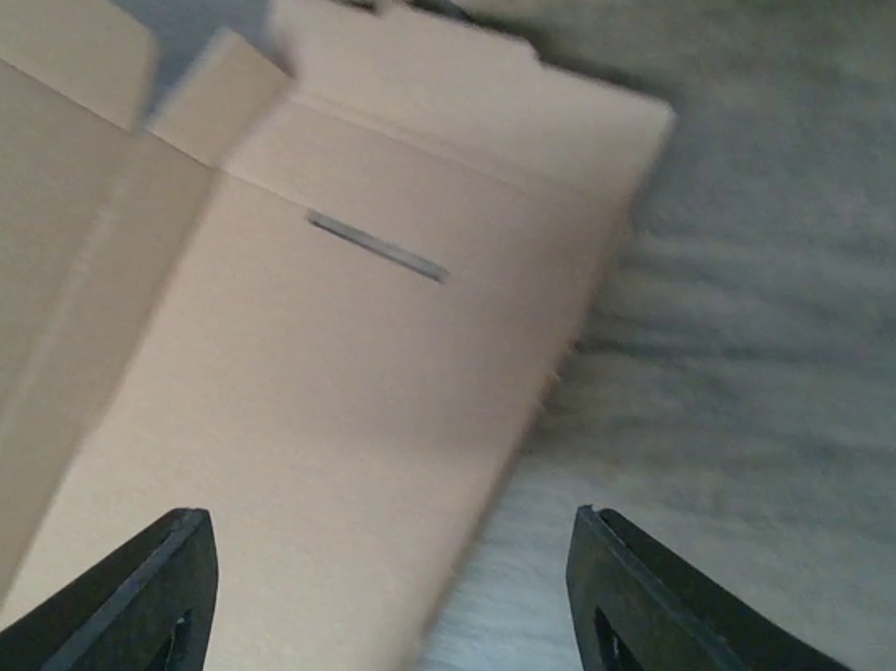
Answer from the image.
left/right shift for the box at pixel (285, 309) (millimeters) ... 34 left
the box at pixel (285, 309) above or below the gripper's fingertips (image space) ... above
